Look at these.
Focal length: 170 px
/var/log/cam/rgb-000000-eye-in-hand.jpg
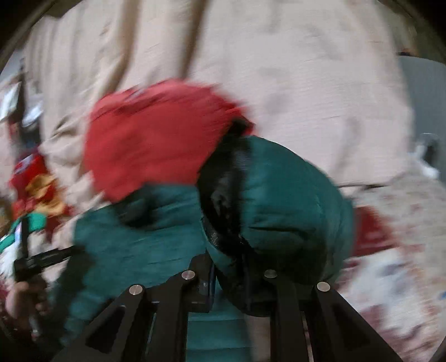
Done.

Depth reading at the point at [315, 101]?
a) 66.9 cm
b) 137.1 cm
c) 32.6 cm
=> c
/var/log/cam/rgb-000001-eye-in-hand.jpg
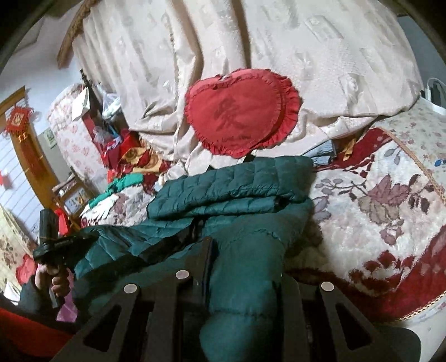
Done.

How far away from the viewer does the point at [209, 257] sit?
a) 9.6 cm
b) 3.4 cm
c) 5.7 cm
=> a
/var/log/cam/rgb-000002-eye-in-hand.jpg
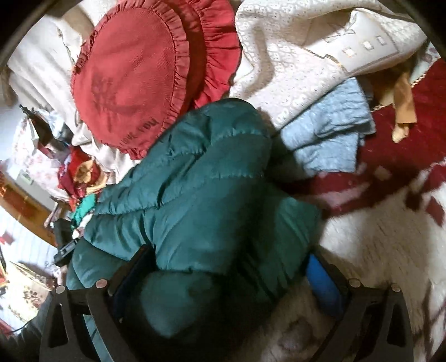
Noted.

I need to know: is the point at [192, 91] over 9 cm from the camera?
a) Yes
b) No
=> a
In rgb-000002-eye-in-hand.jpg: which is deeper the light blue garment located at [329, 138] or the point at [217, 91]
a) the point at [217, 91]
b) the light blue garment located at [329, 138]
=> a
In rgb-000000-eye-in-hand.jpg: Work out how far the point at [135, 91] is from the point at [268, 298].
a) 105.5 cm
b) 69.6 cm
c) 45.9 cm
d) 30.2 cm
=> c
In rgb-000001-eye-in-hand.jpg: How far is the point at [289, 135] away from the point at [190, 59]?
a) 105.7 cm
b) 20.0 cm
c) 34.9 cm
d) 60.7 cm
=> d
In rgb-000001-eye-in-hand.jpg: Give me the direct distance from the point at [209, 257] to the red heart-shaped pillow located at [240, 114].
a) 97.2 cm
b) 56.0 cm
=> b
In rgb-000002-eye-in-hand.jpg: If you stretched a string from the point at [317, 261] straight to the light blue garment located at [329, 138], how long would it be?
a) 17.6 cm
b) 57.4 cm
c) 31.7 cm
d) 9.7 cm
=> d
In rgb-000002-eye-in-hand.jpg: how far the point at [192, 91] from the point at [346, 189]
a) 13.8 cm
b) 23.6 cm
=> b
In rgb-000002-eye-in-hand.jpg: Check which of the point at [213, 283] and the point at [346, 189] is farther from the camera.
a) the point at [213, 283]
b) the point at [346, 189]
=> b
